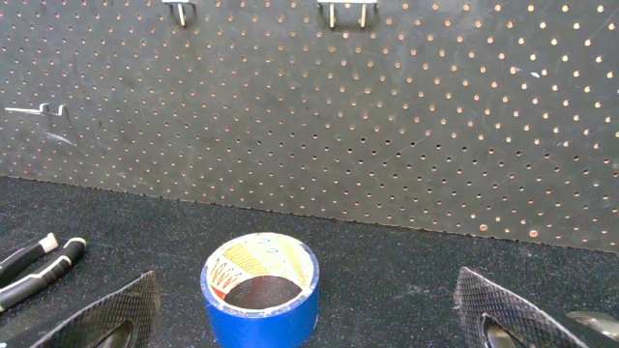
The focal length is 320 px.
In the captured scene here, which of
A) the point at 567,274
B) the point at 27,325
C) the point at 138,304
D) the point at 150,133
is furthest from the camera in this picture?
the point at 150,133

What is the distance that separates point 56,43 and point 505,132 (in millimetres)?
502

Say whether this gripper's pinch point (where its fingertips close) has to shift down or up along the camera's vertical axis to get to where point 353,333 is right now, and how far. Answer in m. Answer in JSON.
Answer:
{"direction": "down", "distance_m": 0.097}

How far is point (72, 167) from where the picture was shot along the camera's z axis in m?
0.440

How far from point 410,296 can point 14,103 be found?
535 mm

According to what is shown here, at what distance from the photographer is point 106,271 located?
0.313 metres

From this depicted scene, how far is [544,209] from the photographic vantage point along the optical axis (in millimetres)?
333

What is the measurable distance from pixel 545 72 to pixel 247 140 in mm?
301

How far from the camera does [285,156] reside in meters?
0.368

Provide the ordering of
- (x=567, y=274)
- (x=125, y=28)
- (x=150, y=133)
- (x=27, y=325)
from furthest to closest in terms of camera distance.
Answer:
(x=150, y=133) → (x=125, y=28) → (x=567, y=274) → (x=27, y=325)

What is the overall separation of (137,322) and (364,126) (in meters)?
0.286

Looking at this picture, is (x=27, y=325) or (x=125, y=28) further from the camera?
(x=125, y=28)

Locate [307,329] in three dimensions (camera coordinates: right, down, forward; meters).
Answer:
(0.000, 0.120, 0.248)

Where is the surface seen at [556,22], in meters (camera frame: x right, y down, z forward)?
(0.208, -0.129, 0.263)

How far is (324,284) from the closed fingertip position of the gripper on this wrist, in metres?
0.215

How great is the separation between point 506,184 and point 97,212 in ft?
1.577

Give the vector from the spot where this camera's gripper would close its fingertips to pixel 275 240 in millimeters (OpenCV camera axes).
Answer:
(-30, 26, 185)

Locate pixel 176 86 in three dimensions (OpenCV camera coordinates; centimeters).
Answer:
(-14.9, -10.3, 35.8)

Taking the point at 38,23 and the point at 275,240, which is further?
the point at 38,23

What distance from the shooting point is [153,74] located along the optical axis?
0.358m

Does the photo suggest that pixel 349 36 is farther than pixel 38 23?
No

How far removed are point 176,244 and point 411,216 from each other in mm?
267

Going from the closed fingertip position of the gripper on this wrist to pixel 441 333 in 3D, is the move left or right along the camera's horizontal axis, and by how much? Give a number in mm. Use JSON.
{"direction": "right", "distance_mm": 109}

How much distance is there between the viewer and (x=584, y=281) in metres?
0.303

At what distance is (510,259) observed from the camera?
32.9cm

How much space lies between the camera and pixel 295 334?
238 millimetres

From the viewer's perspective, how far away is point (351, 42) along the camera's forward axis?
0.987 feet
